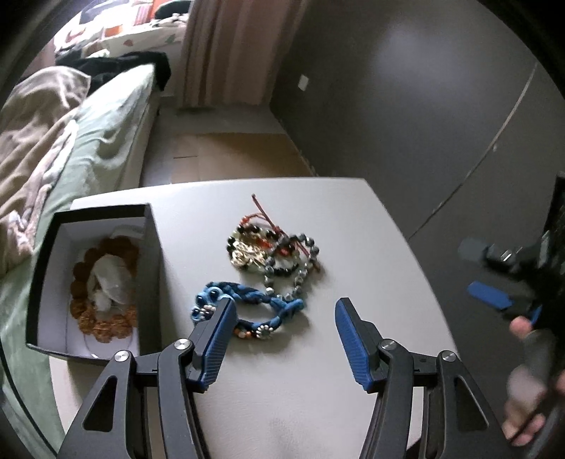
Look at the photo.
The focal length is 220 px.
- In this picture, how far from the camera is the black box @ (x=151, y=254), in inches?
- Maybe 5.6 inches.
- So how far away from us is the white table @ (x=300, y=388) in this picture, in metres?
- The depth is 0.148 metres.
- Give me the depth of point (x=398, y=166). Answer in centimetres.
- That's 60.6 centimetres.
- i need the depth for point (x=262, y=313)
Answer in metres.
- I'd estimate 0.178 metres.
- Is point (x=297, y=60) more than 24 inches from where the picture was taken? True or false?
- True
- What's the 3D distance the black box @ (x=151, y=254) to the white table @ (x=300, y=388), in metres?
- That's roughly 0.157 metres.
